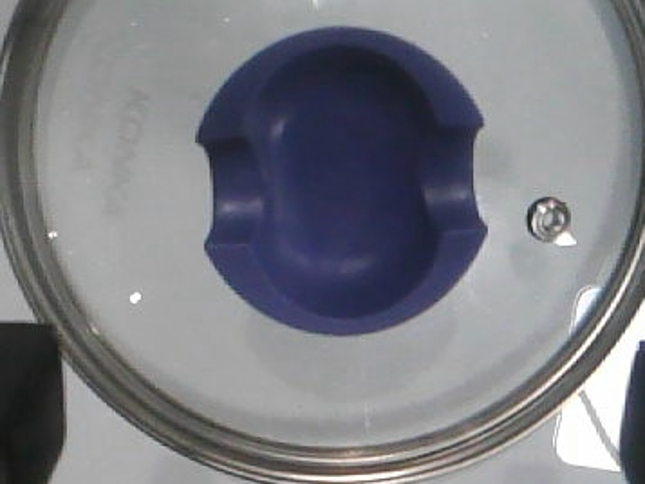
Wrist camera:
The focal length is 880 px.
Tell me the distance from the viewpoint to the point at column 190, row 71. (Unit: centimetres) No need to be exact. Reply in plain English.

Looks like 23 cm.

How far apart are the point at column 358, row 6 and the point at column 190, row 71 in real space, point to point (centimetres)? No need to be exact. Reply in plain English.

Straight line: 5 cm.

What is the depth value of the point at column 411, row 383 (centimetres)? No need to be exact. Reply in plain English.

About 24 cm from the camera.

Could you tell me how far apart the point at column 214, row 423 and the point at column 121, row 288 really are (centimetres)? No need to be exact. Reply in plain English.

Around 4 cm.

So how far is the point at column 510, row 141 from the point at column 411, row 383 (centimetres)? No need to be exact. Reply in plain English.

It's about 7 cm.

